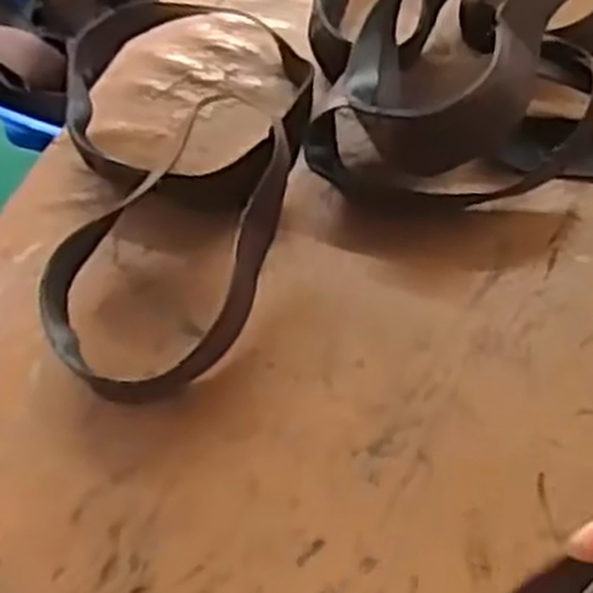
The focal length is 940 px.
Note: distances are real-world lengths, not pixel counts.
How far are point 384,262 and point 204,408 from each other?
0.589 ft

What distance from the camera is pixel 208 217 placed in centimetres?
75.2

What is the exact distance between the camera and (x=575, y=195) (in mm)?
758

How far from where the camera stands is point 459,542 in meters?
0.665

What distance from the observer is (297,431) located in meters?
0.710

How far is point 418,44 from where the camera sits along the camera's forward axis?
820mm

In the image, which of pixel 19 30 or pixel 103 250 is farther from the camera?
pixel 19 30

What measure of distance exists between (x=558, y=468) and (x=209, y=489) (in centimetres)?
24.8

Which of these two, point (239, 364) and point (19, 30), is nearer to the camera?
point (239, 364)

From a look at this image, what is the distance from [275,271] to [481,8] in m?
0.294

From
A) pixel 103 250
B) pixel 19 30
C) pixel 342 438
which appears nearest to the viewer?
pixel 342 438

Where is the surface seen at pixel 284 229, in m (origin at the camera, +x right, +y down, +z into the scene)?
(-0.009, -0.056, 0.783)

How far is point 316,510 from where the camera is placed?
68.9 cm

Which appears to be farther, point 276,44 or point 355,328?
point 276,44

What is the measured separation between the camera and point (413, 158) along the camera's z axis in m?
0.704

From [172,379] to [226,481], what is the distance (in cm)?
8.3

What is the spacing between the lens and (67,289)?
77.0cm

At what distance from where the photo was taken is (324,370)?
0.728 metres

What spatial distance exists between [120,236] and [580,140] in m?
0.386

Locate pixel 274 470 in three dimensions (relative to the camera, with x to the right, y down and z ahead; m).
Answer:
(-0.013, 0.122, 0.704)

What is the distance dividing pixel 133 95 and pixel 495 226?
347 millimetres

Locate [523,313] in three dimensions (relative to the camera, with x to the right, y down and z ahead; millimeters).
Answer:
(178, 14, 725)

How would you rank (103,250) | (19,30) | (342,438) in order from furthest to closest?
(19,30), (103,250), (342,438)
